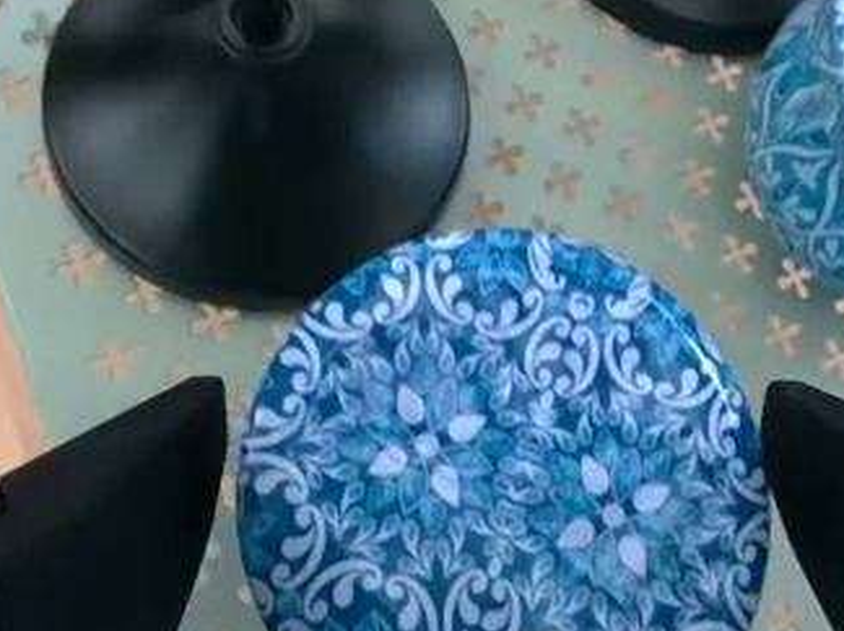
How far are the tips of the gripper jaws from the blue patterned tin at pixel (x=497, y=458)? Measure in centimeters. Number only.
2.0
